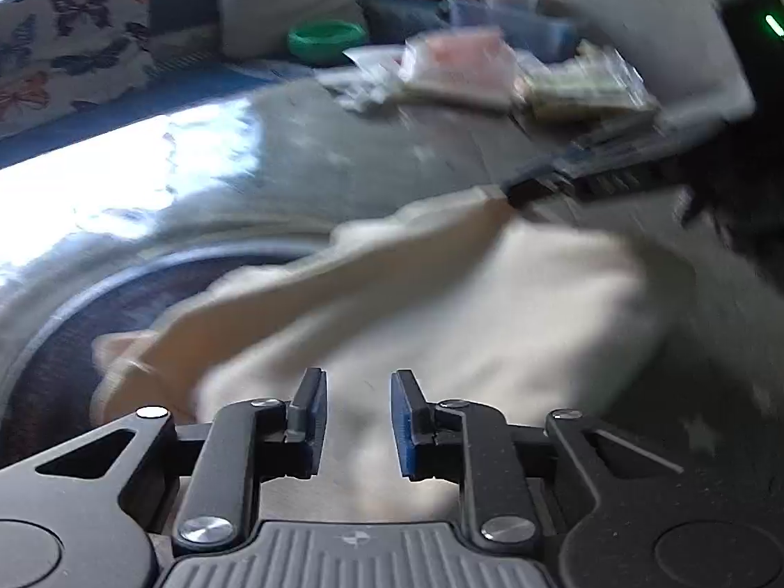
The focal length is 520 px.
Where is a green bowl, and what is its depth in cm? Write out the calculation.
Position in the image: (322, 40)
Opposite edges: (287, 42), (365, 42)
Apparent span = 365 - 287 = 78 px
Physical span ≈ 26.1 cm
Depth = focal length × physical span / apparent span = 520 × 26.1 / 78 = 174.0 cm
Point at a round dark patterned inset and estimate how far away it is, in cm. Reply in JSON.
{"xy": [51, 393], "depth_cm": 21.2}
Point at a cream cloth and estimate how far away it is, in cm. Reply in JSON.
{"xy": [515, 314], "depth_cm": 23.0}
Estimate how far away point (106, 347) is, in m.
0.226
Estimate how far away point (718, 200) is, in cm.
19.6
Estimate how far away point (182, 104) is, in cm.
140.7
